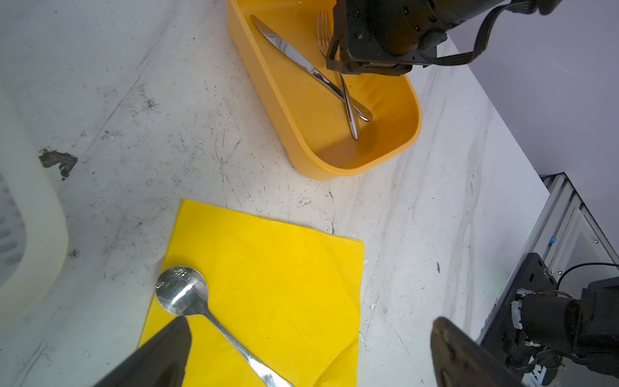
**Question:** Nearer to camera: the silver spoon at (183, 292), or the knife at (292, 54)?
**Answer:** silver spoon

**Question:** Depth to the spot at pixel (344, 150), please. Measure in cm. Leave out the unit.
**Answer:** 30.2

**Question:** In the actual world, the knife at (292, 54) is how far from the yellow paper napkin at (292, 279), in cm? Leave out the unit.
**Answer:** 25.0

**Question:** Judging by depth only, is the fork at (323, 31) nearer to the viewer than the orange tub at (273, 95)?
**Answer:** No.

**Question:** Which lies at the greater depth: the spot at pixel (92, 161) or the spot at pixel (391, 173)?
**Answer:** spot at pixel (391, 173)

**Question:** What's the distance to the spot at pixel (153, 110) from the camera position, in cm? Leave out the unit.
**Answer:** 23.6

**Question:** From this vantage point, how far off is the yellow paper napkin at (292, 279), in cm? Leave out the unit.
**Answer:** 24.6

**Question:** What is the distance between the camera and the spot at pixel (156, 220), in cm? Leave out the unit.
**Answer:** 21.9

